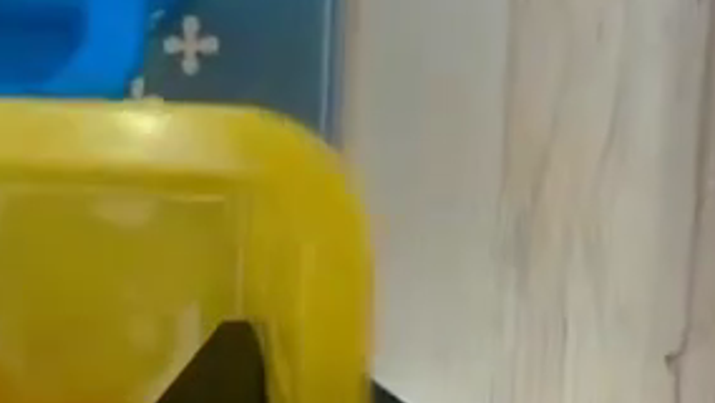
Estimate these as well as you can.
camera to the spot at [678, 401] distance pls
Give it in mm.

Around 268 millimetres.

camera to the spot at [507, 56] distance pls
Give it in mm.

Around 258 millimetres.

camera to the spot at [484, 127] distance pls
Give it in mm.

Around 261 millimetres.

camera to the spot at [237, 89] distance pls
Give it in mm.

Around 114 millimetres.

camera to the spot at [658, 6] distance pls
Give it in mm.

Around 254 millimetres.

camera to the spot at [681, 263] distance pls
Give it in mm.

Around 263 millimetres.

